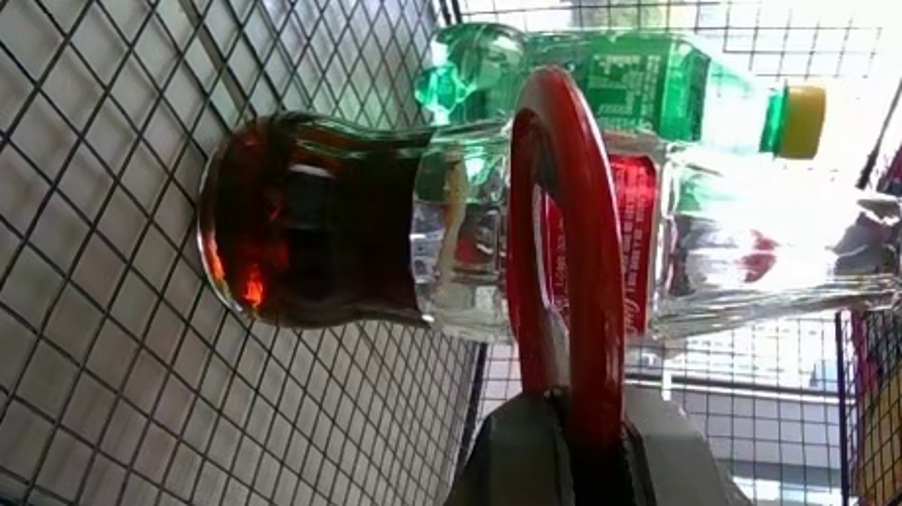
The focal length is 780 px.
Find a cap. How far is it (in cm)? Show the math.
Pixel: (795, 112)
Opposite edges: (767, 114), (822, 127)
Size in pixels = √((822 - 767)² + (127 - 114)²) = 57 px
Physical size ≈ 2.0 cm
Distance from the camera = focal length × physical size / size in pixels = 780 × 2.0 / 57 = 27.4 cm
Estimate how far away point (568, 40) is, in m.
0.292
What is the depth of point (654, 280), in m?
0.165
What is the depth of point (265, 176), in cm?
17.6
